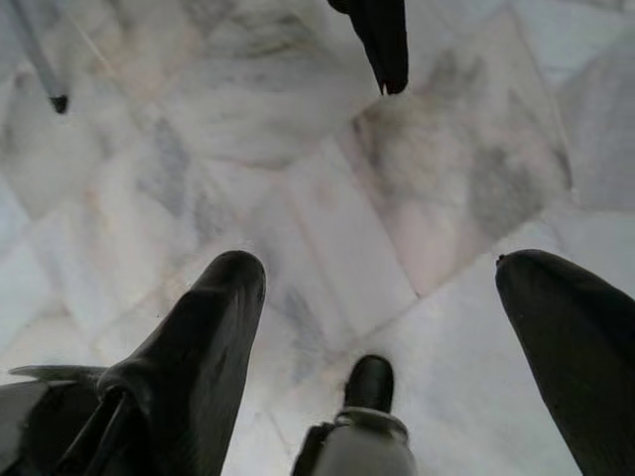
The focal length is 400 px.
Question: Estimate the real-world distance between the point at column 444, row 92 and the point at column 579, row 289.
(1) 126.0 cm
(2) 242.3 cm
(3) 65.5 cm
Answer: (3)

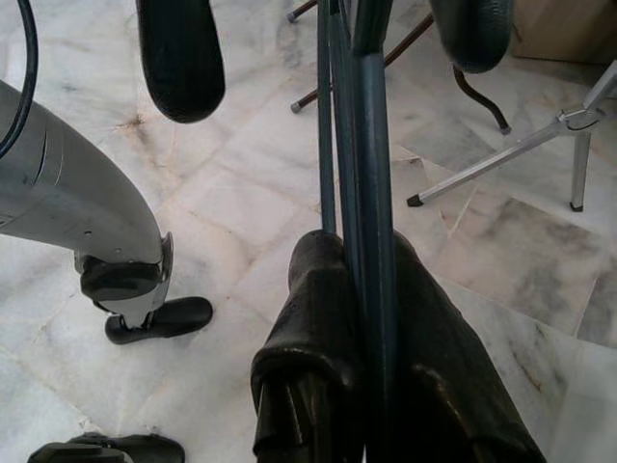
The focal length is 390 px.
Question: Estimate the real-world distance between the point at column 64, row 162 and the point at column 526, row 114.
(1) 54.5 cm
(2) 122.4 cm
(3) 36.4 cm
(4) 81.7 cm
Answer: (2)

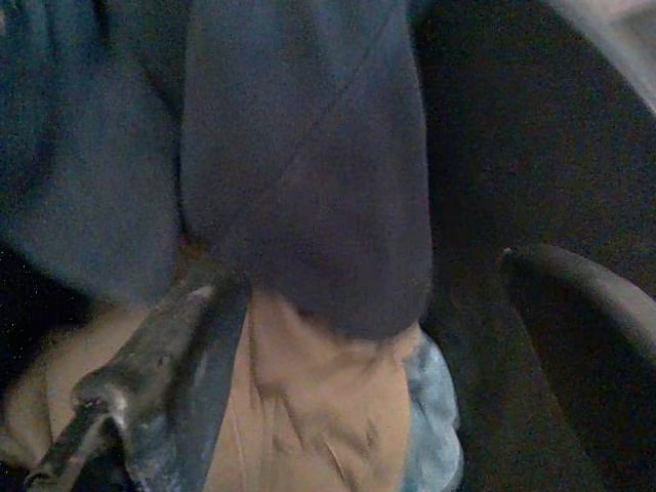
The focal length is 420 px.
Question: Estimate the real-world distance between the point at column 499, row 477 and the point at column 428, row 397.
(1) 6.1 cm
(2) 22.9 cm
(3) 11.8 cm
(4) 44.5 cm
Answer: (1)

